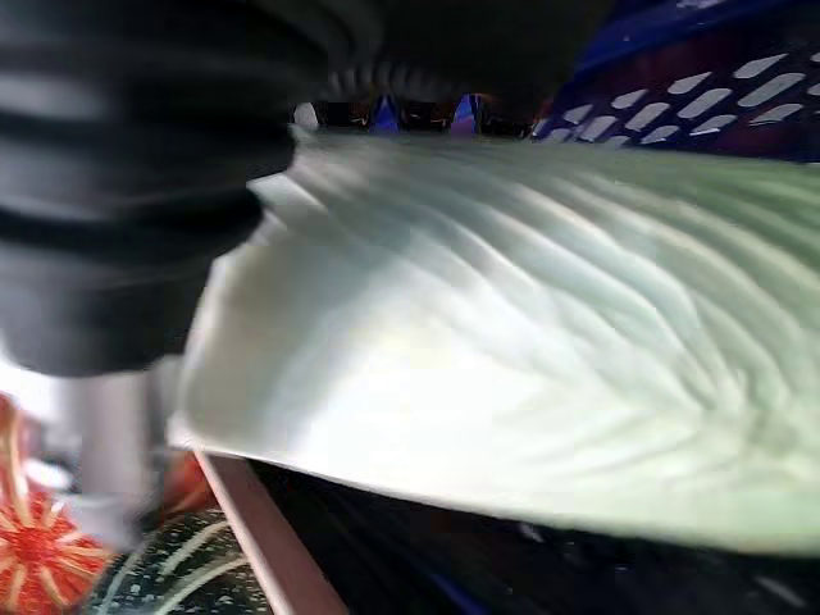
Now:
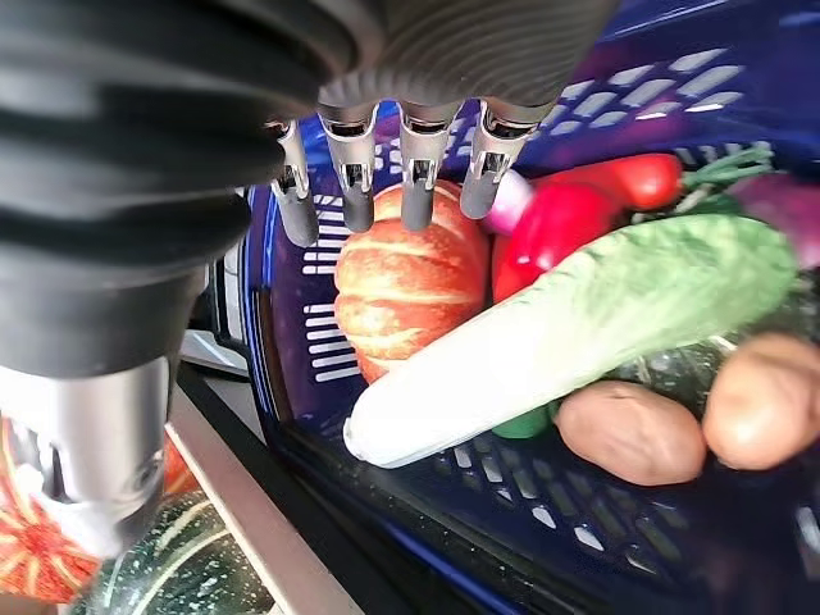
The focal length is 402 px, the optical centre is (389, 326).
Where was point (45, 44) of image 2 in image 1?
on the gripper
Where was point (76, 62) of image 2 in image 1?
on the gripper
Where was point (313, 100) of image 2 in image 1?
on the gripper
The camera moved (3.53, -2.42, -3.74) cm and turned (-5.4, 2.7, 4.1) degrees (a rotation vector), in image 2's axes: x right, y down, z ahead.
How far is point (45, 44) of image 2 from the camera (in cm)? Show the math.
Match in image 1: it moves with the camera, so can't triangulate
Depth by eye: about 4.1 cm
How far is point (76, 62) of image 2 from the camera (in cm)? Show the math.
Match in image 1: it moves with the camera, so can't triangulate
Depth by eye: about 4.2 cm
